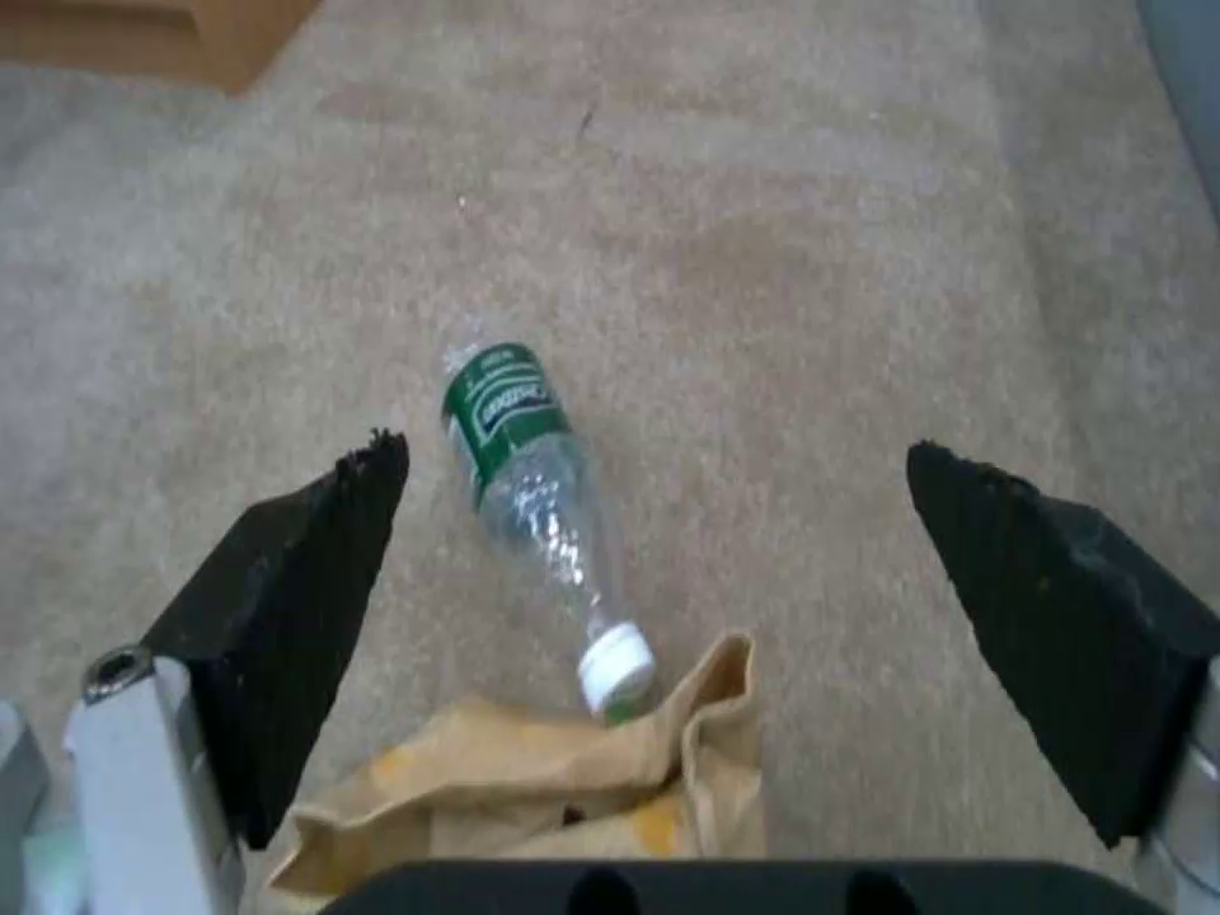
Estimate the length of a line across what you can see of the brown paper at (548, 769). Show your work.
Actual size ~ 16.0 cm
Edges: (317, 797), (758, 744)
Size in pixels = sqrt((758 - 317)**2 + (797 - 744)**2) = 444 px
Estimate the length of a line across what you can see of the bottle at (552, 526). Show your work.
Actual size ~ 5.2 cm
Edges: (499, 549), (604, 504)
Size in pixels = sqrt((604 - 499)**2 + (549 - 504)**2) = 114 px
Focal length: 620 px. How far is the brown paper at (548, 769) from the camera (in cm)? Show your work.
Depth = focal length * actual size / size in pixels = 620 * 16.0 / 444 = 22.3 cm
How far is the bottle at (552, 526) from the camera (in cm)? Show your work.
Depth = focal length * actual size / size in pixels = 620 * 5.2 / 114 = 28.3 cm
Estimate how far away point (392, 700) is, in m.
0.295
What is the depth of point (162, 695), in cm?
6.2
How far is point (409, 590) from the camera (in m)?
0.323
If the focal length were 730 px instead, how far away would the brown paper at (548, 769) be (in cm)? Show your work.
Depth = focal length * actual size / size in pixels = 730 * 16.0 / 444 = 26.3 cm
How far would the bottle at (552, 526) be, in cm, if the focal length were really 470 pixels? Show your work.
Depth = focal length * actual size / size in pixels = 470 * 5.2 / 114 = 21.4 cm
